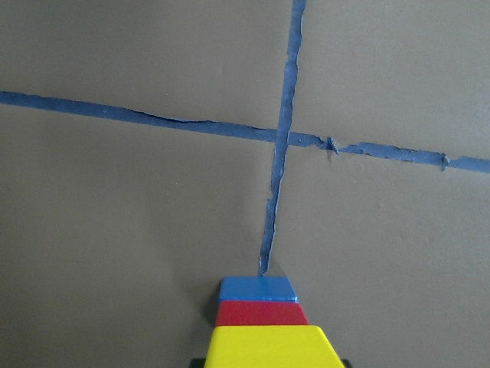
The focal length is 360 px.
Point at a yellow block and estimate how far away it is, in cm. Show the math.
Pixel: (239, 346)
Opposite edges: (210, 346), (331, 346)
Apparent span = 331 - 210 = 121 px
Physical span ≈ 5.0 cm
Depth = focal length · physical span / apparent span = 360 · 5.0 / 121 = 14.9 cm
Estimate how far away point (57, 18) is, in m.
0.264
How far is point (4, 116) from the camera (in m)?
0.263
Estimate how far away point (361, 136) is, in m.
0.270
